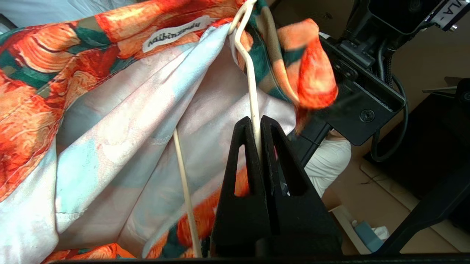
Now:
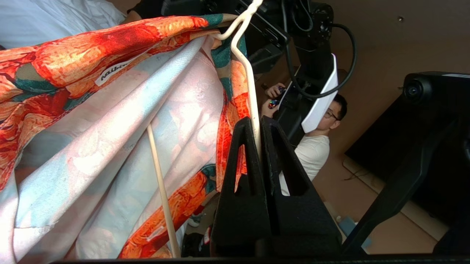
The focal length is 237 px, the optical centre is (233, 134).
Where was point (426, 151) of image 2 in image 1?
out of view
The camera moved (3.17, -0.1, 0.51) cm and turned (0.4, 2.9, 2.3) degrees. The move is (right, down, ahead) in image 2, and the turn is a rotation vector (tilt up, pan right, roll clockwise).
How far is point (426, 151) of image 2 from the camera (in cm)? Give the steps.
Same point in image 1: out of view, so can't triangulate
Estimated depth ~ 21.6 cm
